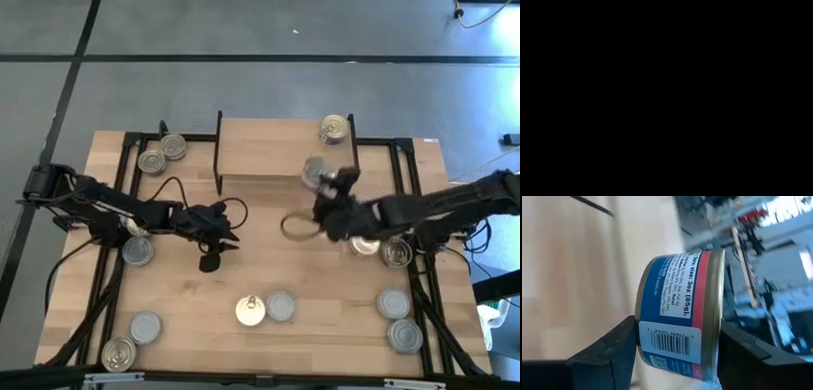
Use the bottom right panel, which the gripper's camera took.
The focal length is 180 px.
What distance is the blue-and-pink labelled tin at <678, 313> from the camera at, in inches? Return JSON.
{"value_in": 3.3}
In the real world, how wide is the blue-and-pink labelled tin at <678, 313>, in inches? Return JSON.
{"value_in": 1.7}
Roughly how long would you say the blue-and-pink labelled tin at <678, 313> is, in inches? Return JSON.
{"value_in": 2.6}
